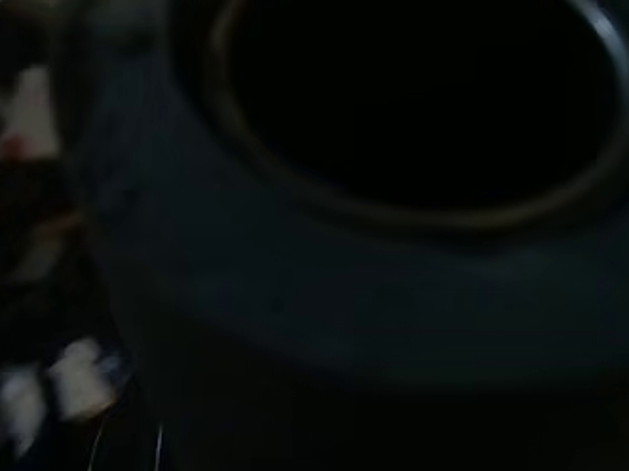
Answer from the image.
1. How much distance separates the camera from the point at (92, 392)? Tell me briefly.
I'd estimate 841 millimeters.
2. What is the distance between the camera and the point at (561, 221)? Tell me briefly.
39 millimeters.
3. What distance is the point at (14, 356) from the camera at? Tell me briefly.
I'd estimate 880 millimeters.
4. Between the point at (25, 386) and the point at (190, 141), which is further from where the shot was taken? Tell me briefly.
That's the point at (25, 386).
